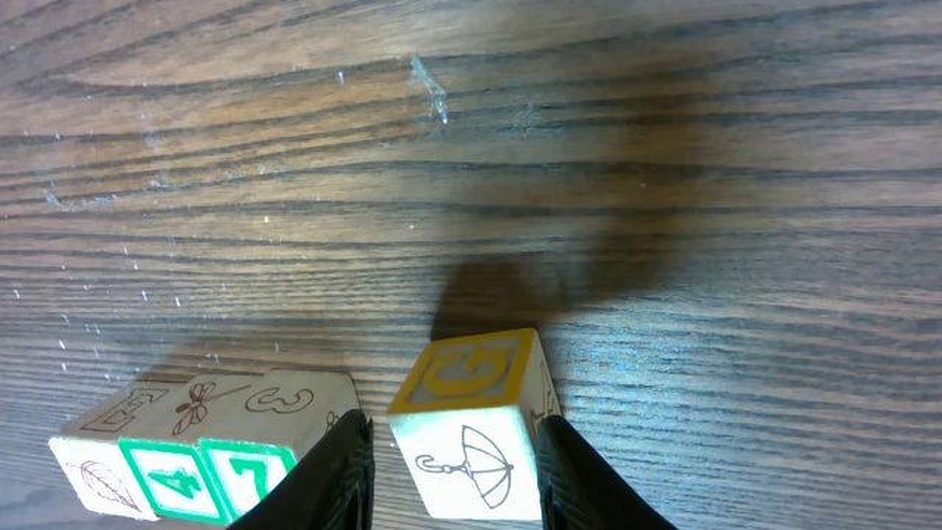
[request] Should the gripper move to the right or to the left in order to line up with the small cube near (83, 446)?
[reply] left
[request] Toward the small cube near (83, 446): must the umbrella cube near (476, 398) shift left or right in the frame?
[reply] left
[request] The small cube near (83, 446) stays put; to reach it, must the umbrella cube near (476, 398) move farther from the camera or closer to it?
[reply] farther
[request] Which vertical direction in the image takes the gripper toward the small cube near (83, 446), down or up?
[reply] down
